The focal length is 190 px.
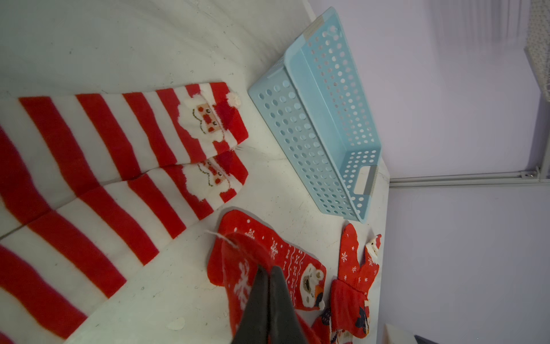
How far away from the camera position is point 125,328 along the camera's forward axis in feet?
0.542

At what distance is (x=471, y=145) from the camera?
1.915ft

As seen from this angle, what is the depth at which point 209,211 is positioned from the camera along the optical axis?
221 millimetres

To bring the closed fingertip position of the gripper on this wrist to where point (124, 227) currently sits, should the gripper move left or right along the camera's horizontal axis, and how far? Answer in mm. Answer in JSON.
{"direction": "left", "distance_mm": 126}

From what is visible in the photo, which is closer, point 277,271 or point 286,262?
point 277,271

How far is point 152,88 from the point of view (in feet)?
0.644

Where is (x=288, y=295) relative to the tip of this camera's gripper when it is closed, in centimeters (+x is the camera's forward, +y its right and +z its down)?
(-2.1, 0.7, -0.5)

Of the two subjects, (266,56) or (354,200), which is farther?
(354,200)

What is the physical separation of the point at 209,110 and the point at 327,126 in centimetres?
29.4

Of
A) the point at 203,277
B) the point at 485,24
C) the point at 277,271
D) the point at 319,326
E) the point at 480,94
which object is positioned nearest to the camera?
the point at 277,271

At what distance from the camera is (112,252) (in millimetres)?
162

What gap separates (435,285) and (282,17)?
789 mm

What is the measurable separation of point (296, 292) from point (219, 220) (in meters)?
0.182

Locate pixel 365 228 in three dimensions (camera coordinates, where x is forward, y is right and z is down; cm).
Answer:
(56.3, 27.5, 15.9)

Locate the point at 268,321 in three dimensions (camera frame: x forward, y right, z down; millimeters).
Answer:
(66, -1, 48)

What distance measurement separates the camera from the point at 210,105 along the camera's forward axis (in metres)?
0.236

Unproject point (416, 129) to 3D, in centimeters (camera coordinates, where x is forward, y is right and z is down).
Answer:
(60.4, 45.6, -11.9)

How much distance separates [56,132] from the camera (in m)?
0.144

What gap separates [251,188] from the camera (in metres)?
0.273

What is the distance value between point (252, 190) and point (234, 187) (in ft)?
0.133

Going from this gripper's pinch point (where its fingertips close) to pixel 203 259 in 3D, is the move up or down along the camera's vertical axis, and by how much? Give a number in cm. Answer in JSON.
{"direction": "down", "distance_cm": 4.5}

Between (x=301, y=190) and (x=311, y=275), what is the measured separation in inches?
5.65

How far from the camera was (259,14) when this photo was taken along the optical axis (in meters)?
0.314

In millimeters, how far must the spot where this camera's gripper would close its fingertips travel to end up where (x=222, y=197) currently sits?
147

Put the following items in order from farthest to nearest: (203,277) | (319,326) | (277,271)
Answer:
1. (319,326)
2. (203,277)
3. (277,271)

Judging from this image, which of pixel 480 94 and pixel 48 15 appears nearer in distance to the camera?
pixel 48 15

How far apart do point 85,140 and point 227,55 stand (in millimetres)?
186
